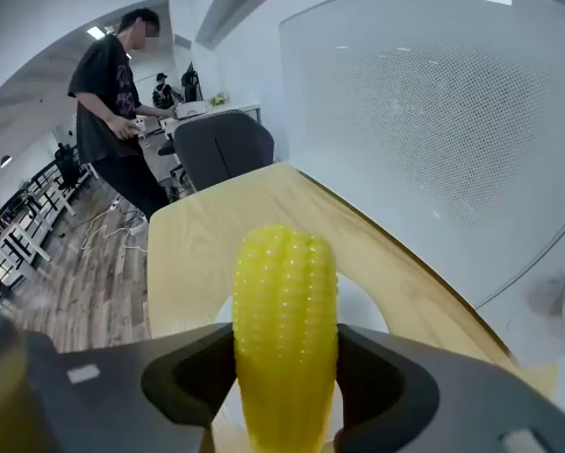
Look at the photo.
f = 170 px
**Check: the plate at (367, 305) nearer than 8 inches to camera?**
yes

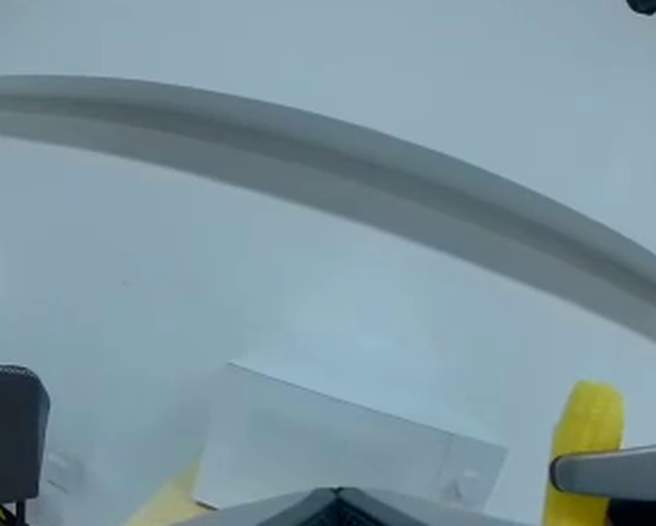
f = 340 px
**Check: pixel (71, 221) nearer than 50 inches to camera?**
yes

